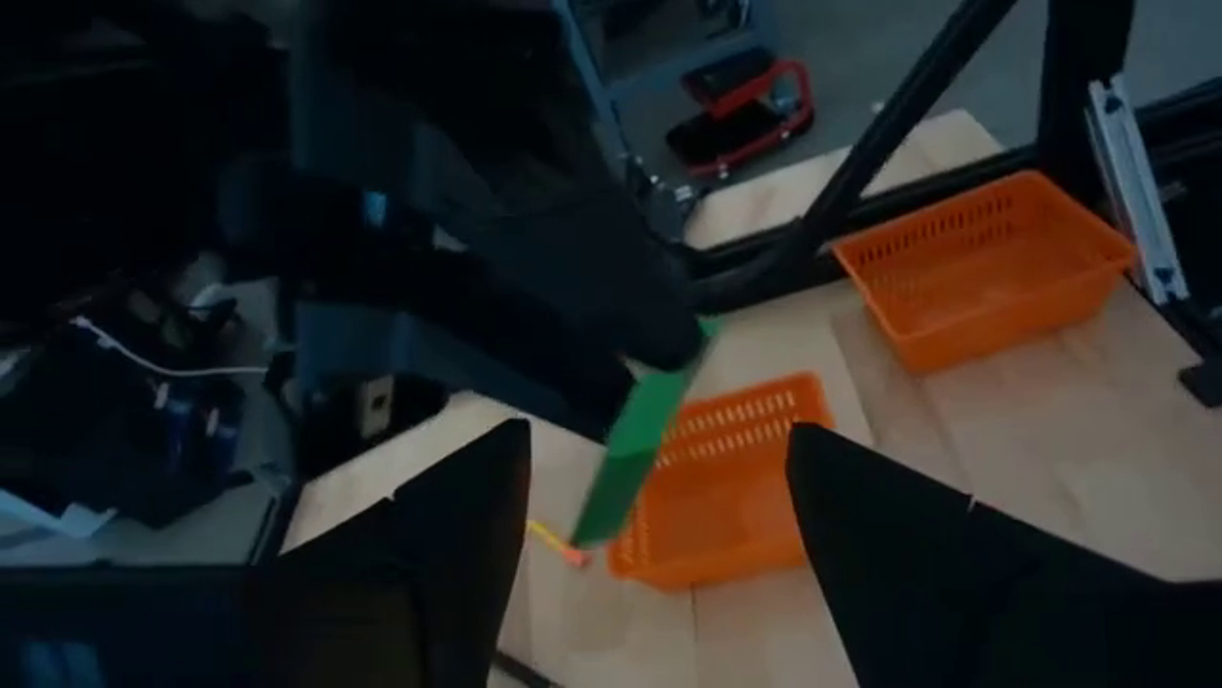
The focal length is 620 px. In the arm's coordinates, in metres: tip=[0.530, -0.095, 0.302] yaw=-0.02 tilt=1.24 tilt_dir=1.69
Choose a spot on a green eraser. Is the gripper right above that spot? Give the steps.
Green eraser: pixel (655, 398)
Going straight down, the gripper lands at: (672, 457)
Error right in the image ≈ 0.003 m
Error up in the image ≈ -0.003 m
Image right, in the arm's axes = (cos(yaw), sin(yaw)) = (cos(-0.02), sin(-0.02)) = (1.000, -0.020)
Image up, in the arm's axes = (-sin(yaw), cos(yaw)) = (0.020, 1.000)
Move = error right · image right + error up · image up = 0.003 · (1.000, -0.020) + (-0.003) · (0.020, 1.000) = (0.003, -0.003) m
New position = tip + move = (0.530, -0.095) + (0.003, -0.003) = (0.533, -0.098) m
Length of the move = √(0.003² + (-0.003)²) = 0.004 m
Lined up (within 0.02 m)? 0.004 < 0.02, so yes
